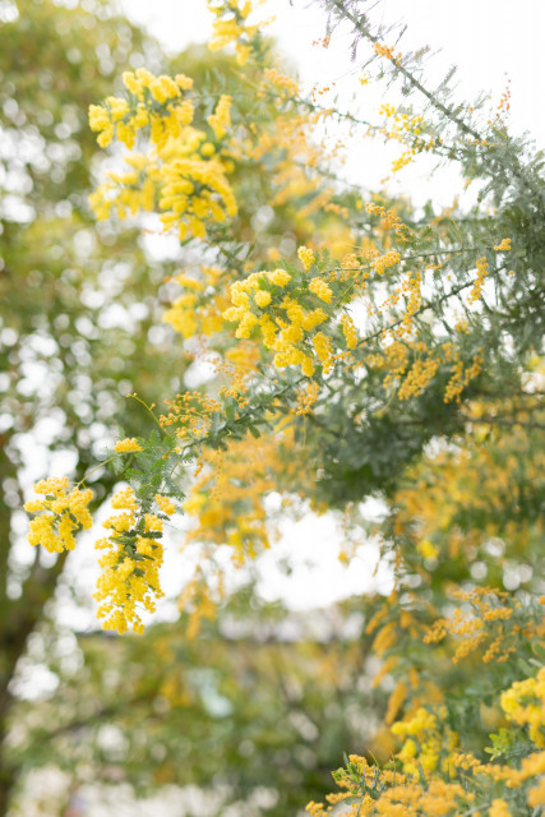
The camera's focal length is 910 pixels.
- Between the spot at pixel 267,292 and the dense flower bunch @ 167,155, which is nearer the lens?
- the spot at pixel 267,292
- Camera-to-spot at pixel 204,432 range?
- 0.544 metres
- Based on this photo, what's the distance between the spot at pixel 204,432 and the dense flower bunch @ 167,155?
- 0.253 metres
- I want to know how far the spot at pixel 340,333 is from the camera.
- 0.563 metres
- Using depth, how far is the spot at pixel 340,333 from the spot at pixel 267,292?
- 0.067 metres
- Let me know the depth of the spot at pixel 500,300.
- 0.599 metres
